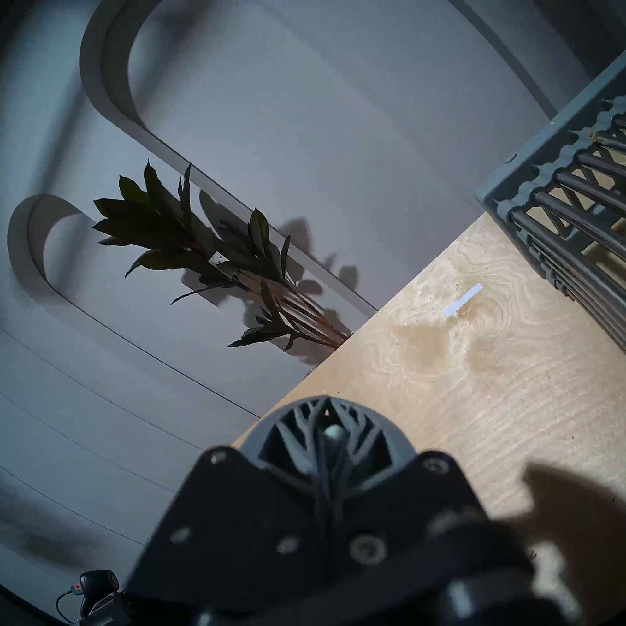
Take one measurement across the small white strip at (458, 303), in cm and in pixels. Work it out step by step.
Real span ≈ 4.4 cm
Opposite edges: (445, 315), (481, 285)
Span in pixels = √((481 - 445)² + (315 - 285)²) = 47 px
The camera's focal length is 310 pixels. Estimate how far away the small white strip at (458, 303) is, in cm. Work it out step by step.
Depth = focal length × real span / span in pixels = 310 × 4.4 / 47 = 29.0 cm
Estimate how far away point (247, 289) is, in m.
1.499
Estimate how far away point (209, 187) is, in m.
1.431
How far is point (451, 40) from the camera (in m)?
1.033
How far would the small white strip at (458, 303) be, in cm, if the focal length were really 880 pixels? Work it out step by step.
Depth = focal length × real span / span in pixels = 880 × 4.4 / 47 = 82.4 cm
